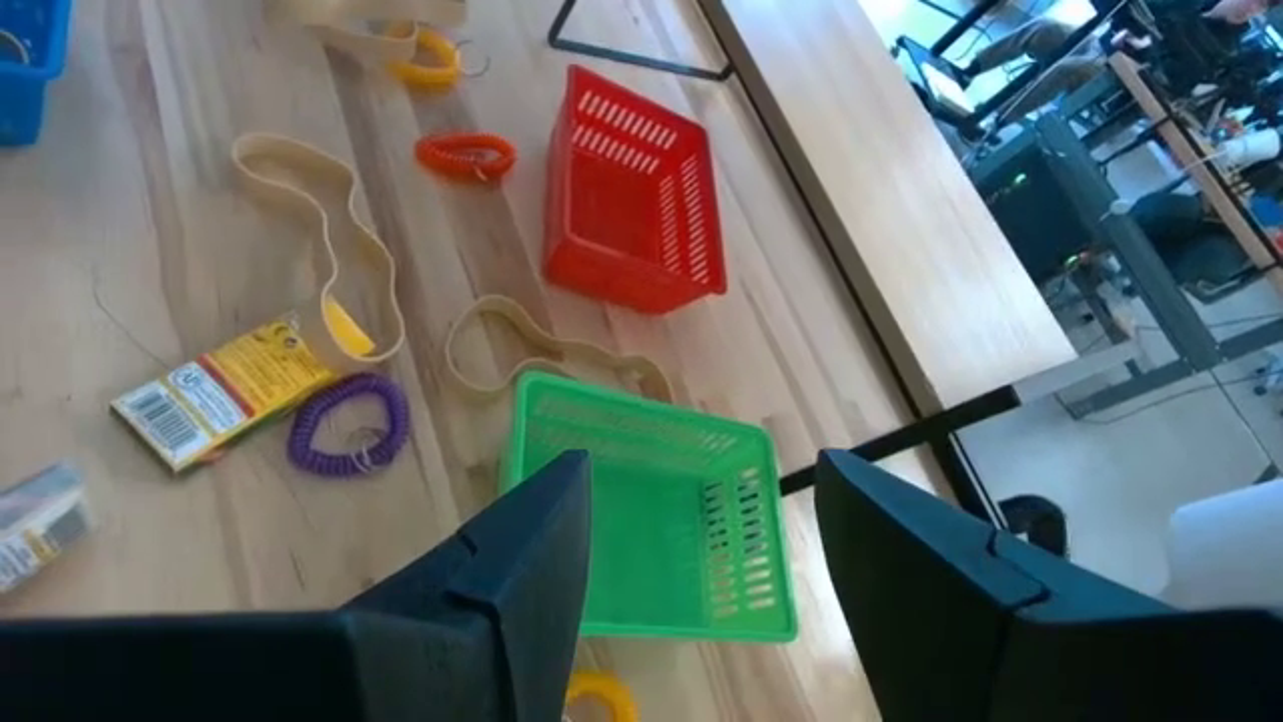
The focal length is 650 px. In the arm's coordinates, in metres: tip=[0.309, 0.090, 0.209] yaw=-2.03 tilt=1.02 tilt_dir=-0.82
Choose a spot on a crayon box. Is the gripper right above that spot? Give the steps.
Crayon box: at (211, 392)
Spot straight below the gripper: (415, 649)
Gap right in the picture ≈ -0.104 m
Gap up in the picture ≈ 0.086 m
Picture right, in the arm's axes = (cos(yaw), sin(yaw)) = (cos(-2.03), sin(-2.03)) = (-0.443, -0.896)
Picture up, in the arm's axes = (-sin(yaw), cos(yaw)) = (0.896, -0.443)
Move = gap right * picture right + gap up * picture up = -0.104 * (-0.443, -0.896) + 0.086 * (0.896, -0.443) = (0.123, 0.055) m
New position = tip + move = (0.309, 0.090) + (0.123, 0.055) = (0.432, 0.145) m
Length of the move = sqrt(0.123^2 + 0.055^2) = 0.135 m
Lined up (within 0.02 m)? 0.135 >= 0.02, so no
